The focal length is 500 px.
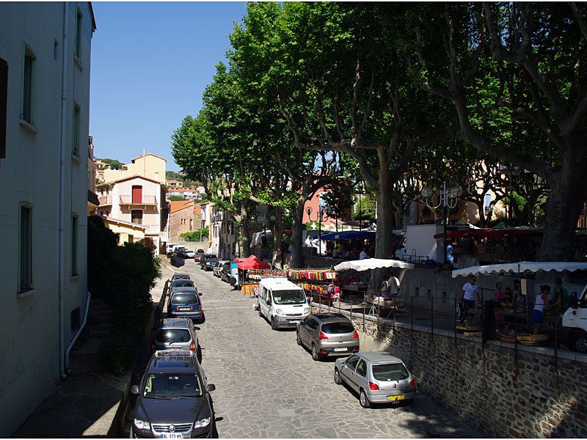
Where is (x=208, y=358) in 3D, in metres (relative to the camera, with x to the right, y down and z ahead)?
(-3.19, 5.19, 18.40)

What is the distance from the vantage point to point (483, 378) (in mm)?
13368

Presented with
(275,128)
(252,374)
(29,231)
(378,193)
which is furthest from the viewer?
(275,128)

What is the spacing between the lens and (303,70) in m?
23.9

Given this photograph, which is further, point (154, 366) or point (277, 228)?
point (277, 228)

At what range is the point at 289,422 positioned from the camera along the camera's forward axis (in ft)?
42.3

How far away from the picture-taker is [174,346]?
16705mm

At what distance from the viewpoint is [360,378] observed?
14.5 m

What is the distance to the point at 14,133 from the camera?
32.0ft

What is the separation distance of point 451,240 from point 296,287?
10572 mm

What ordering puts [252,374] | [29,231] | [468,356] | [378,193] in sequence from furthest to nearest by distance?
[378,193], [252,374], [468,356], [29,231]

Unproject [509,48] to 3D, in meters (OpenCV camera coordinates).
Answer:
(8.00, -6.35, 18.54)

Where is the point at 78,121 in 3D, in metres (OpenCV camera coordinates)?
(-7.20, -3.30, 16.38)

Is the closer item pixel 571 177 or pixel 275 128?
pixel 571 177

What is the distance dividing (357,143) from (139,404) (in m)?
16.8

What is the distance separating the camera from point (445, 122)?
24104 mm

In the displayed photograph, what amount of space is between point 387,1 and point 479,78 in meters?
9.43

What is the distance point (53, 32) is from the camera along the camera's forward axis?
12.9 metres

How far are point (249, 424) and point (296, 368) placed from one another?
516 centimetres

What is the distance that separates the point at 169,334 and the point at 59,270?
16.2 feet

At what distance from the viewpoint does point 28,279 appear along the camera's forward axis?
36.5ft

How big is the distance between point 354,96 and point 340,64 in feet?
5.19

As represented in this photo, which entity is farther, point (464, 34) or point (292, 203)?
point (292, 203)
